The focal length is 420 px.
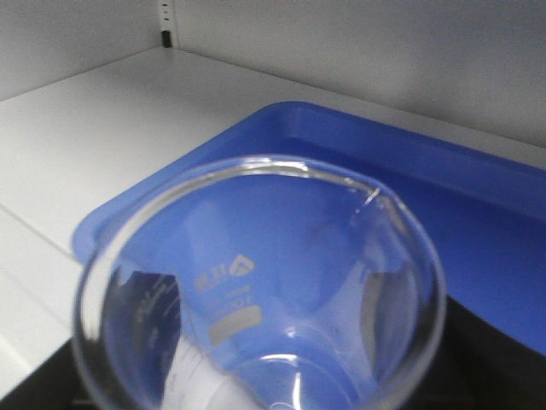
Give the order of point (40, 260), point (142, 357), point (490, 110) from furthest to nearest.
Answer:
1. point (490, 110)
2. point (40, 260)
3. point (142, 357)

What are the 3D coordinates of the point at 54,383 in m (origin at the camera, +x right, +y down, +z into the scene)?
(-0.037, 0.033, 0.072)

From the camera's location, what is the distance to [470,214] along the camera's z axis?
33.0 centimetres

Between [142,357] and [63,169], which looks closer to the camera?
[142,357]

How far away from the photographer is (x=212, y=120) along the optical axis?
0.464 metres

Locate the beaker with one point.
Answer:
(257, 291)

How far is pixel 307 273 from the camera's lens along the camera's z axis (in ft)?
0.384

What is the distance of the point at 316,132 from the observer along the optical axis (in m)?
0.413

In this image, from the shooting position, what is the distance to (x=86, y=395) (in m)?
0.071

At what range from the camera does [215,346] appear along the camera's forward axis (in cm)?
12.3

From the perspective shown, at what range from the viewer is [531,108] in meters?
0.413

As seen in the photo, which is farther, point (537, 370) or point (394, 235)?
point (394, 235)

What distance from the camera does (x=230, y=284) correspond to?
121 millimetres

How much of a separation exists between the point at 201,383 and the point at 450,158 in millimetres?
301

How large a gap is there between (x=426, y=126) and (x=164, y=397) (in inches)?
16.54

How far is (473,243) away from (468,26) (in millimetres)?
227

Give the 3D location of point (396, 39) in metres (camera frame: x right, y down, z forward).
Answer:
(0.133, -0.162, 0.457)

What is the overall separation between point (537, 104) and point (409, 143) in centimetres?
14.6
